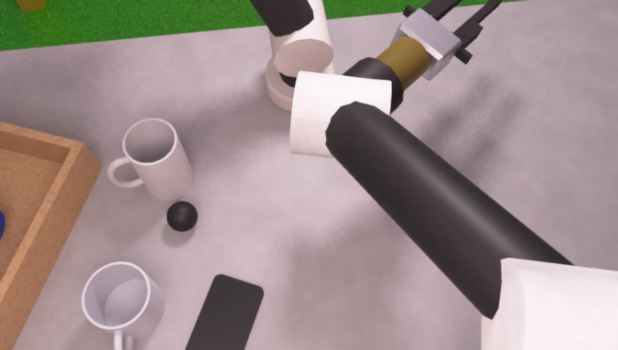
How far back from the lens is the point at [399, 114]? Roughly is fine.
Answer:
Roughly 85 cm from the viewpoint.
need distance the ball seen at [181, 216] to the mug seen at [152, 148]
Roughly is fine.
Answer:
approx 11 cm
Range to the point at [446, 235]? Roughly is fine.
Answer:
It's 41 cm away.
Find how much deeper the point at [477, 63] is than the mug seen at [152, 148] in this image. Roughly is fine.
Answer:
Just about 12 cm.
What's the depth of the ball seen at [181, 216] in this frame? Roughly is fine.
Answer:
About 73 cm from the camera.
Estimate the real-world distance between the point at [186, 202] and the point at [399, 114]. Roughly is fine.
Answer:
roughly 36 cm
Is the point at [377, 130] or the point at [186, 202] the nearer one?
Answer:
The point at [377, 130] is in front.
